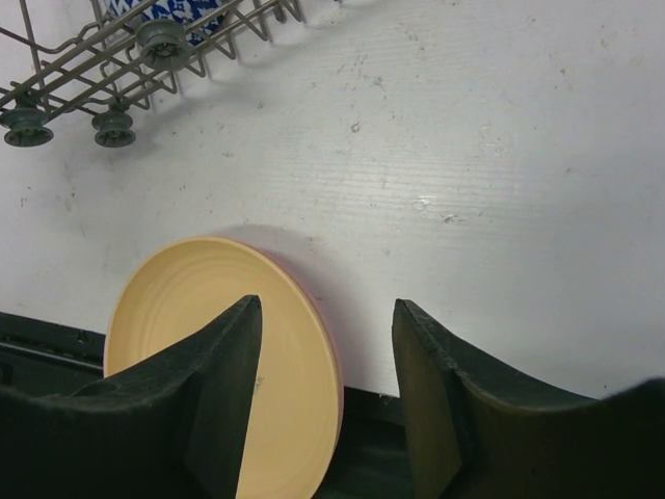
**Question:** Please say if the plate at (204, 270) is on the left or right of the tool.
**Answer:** Hmm, left.

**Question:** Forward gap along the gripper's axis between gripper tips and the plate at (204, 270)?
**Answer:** Estimated 11.7 cm.

